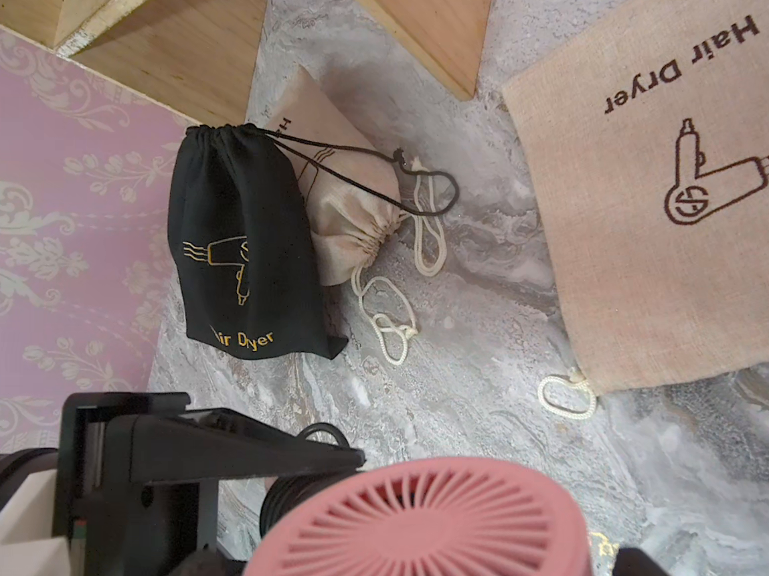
Prompt: How wide is the black pouch from the gripper's point of view? A rough figure will do.
Response: Approximately 130 mm.

